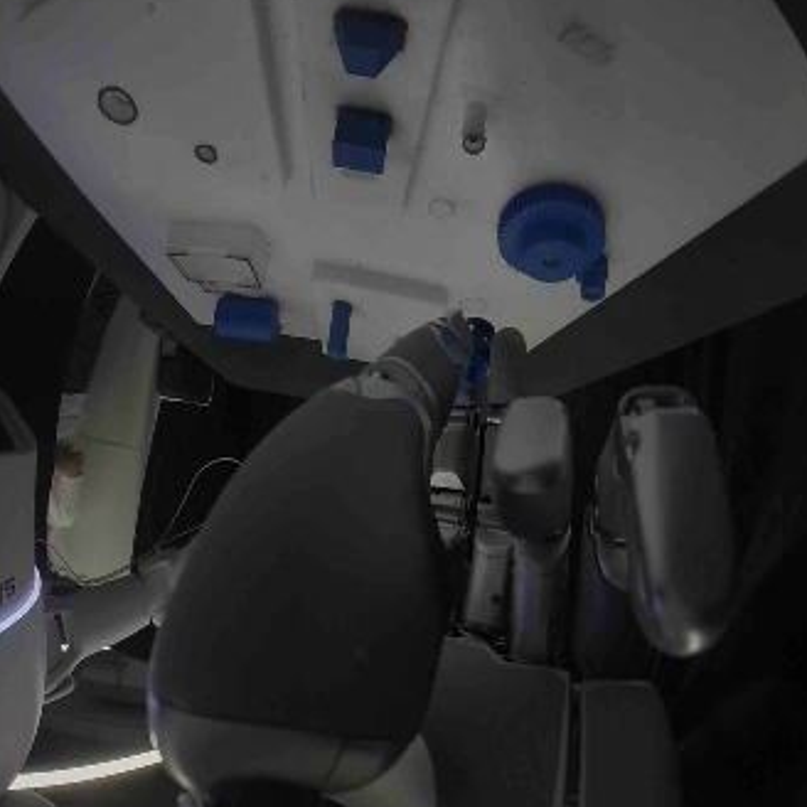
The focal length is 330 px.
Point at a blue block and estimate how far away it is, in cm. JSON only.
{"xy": [362, 139], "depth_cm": 11.0}
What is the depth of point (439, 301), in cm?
23.1
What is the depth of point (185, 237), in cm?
18.9
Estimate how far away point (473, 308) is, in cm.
25.2
